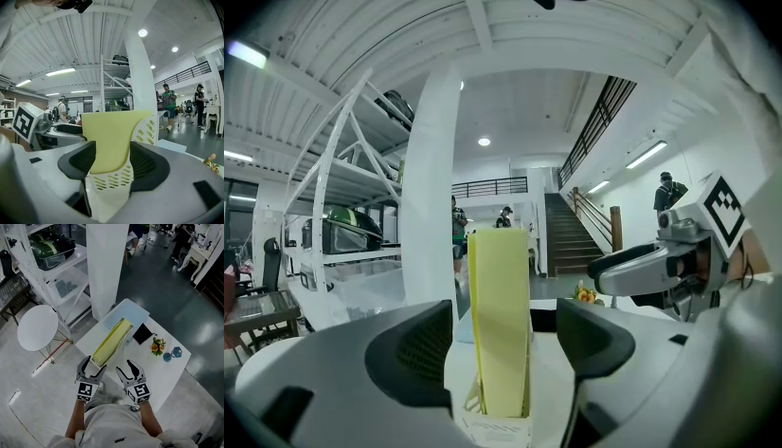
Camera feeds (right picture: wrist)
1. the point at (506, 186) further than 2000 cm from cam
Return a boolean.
False
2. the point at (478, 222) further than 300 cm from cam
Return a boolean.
True
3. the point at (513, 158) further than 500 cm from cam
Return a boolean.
True
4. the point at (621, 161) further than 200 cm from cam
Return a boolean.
True
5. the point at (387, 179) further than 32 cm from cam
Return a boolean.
True
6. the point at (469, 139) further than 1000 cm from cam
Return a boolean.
False
